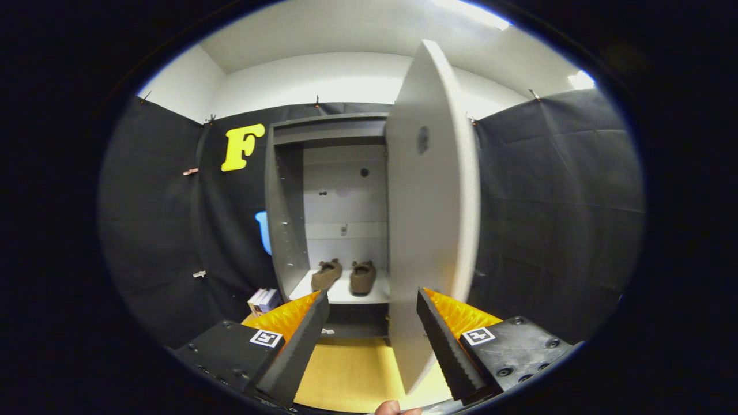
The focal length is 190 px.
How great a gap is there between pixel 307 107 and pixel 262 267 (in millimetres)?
983

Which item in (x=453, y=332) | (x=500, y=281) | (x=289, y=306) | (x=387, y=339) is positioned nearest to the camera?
(x=453, y=332)

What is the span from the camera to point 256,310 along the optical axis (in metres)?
0.51

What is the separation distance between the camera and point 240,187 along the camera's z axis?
30.17 inches

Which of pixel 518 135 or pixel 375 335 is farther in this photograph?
pixel 518 135

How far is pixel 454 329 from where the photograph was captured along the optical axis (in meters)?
0.08

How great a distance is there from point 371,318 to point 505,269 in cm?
71.0

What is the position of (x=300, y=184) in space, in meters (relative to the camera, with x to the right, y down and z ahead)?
(-0.292, -0.137, 0.699)

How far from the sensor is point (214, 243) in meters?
0.72

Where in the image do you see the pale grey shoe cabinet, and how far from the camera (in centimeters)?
(282, 230), 54.6 centimeters

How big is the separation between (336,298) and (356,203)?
0.42m

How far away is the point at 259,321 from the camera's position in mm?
82

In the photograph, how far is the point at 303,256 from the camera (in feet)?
2.32

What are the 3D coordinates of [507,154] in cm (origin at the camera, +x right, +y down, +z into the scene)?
(68.4, -35.6, 74.8)

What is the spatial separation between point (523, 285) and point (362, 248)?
2.774 feet

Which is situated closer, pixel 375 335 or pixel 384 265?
pixel 375 335

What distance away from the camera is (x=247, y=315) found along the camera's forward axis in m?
0.78

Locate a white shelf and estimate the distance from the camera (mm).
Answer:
(346, 295), 528 mm

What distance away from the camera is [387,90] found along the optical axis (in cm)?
85.5

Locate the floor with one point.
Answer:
(351, 374)
